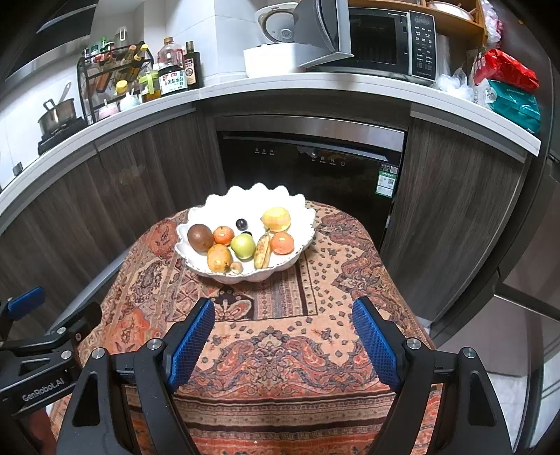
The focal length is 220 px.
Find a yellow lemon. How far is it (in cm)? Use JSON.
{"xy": [276, 219], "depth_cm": 44.5}
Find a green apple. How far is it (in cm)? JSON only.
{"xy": [243, 245], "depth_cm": 39.5}
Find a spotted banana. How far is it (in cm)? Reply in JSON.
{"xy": [263, 250], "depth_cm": 40.3}
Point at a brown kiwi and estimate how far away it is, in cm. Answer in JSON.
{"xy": [200, 237], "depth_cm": 40.4}
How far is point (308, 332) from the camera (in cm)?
30.6
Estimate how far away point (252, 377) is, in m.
0.25
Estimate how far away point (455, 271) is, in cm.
49.7
